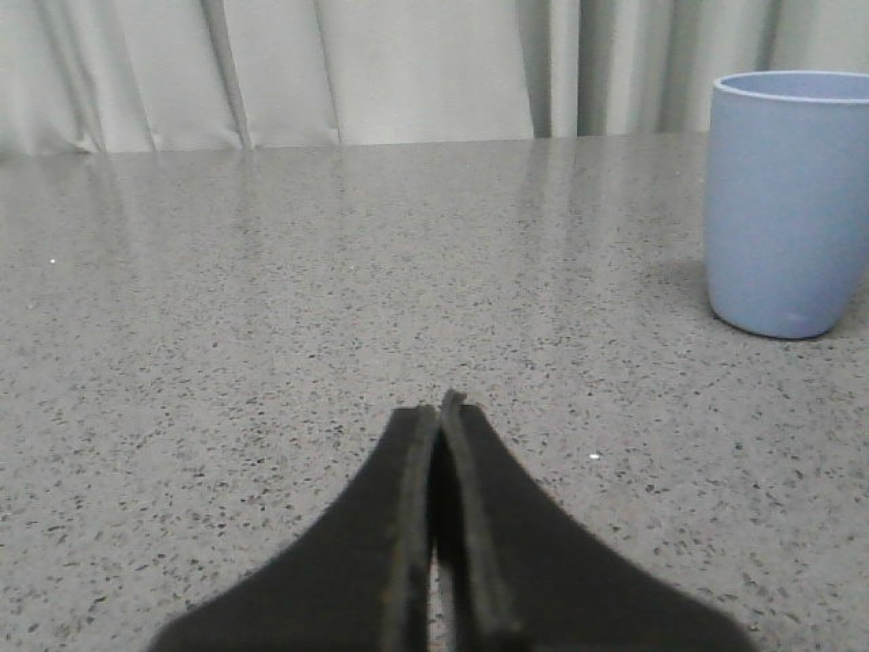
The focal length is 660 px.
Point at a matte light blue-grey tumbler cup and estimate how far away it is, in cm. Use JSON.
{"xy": [788, 204], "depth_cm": 26.3}
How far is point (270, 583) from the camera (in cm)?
6.6
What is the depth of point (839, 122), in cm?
24.0
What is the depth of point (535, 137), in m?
0.679
